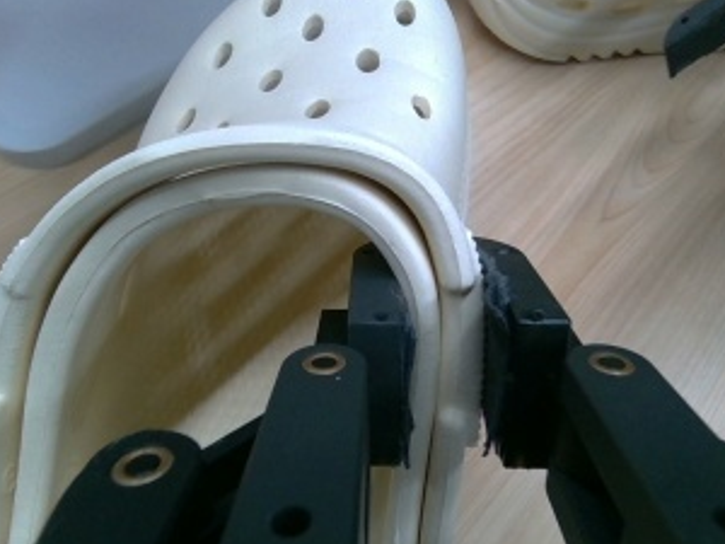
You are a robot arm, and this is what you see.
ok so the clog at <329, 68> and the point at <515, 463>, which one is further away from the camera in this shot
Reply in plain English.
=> The clog at <329, 68> is further.
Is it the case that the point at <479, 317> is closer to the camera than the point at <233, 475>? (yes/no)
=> no
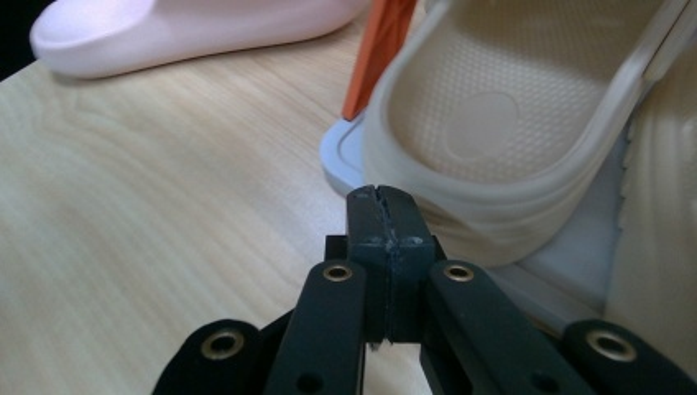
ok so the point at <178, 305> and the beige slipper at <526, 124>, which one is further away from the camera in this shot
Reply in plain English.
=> The point at <178, 305> is further.
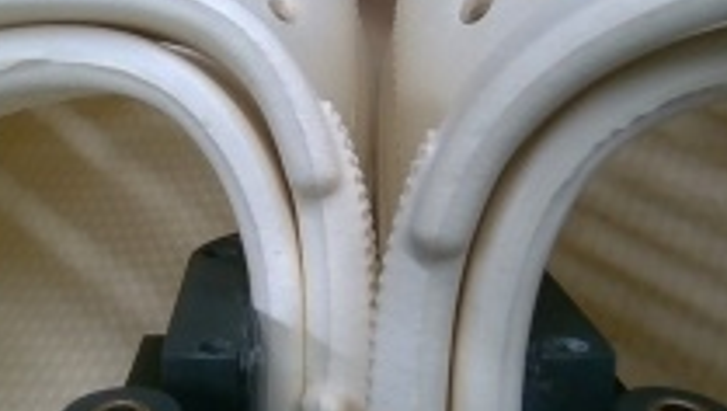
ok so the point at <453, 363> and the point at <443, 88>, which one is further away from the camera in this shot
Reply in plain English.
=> The point at <443, 88> is further.
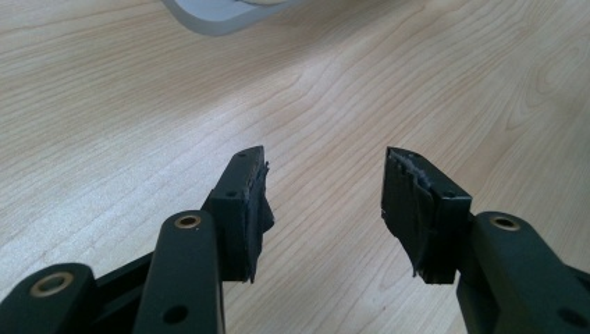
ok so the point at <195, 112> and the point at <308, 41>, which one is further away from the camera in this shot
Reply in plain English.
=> The point at <308, 41> is further.
